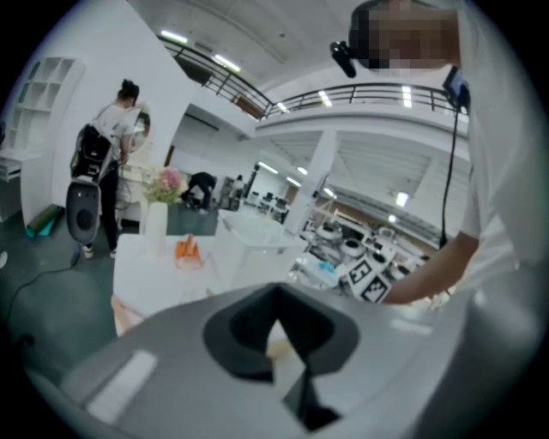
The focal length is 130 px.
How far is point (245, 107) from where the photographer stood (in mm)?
2854

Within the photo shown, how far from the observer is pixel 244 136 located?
150.04 inches

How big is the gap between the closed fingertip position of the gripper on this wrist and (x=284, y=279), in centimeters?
55.7

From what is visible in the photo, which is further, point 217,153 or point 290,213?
point 217,153

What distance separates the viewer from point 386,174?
2.301 meters

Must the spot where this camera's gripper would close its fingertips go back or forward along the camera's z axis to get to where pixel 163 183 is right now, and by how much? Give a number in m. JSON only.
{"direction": "forward", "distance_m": 0.191}

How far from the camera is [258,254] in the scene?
1.259 feet

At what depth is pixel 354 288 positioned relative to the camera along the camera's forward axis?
0.213 m

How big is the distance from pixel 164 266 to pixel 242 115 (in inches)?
148.99

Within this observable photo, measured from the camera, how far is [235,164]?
13.783 feet

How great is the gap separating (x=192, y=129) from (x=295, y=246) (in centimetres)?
423.9

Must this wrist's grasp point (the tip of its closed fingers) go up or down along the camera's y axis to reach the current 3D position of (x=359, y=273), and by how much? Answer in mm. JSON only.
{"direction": "down", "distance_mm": 61}

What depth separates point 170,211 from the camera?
222.7 centimetres

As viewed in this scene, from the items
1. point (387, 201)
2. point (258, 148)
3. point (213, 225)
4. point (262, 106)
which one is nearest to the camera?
point (387, 201)

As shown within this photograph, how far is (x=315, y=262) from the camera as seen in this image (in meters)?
2.080

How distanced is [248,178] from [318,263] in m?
4.000

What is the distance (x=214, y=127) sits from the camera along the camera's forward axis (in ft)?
10.231

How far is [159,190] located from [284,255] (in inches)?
18.54

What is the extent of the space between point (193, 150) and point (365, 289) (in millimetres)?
4403

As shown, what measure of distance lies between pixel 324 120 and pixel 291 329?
2540 mm

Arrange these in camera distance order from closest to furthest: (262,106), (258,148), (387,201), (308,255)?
(387,201) < (308,255) < (262,106) < (258,148)

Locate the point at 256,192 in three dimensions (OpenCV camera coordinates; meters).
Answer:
(-0.808, -1.093, 5.179)

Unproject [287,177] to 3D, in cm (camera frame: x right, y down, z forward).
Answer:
(48.7, -168.9, 512.1)

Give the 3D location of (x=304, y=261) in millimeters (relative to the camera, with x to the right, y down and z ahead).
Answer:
(452, 673, 1991)

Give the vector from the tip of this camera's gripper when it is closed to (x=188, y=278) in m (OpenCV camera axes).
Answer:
(-0.303, 0.146, 0.255)

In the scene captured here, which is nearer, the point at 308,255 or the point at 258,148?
the point at 308,255
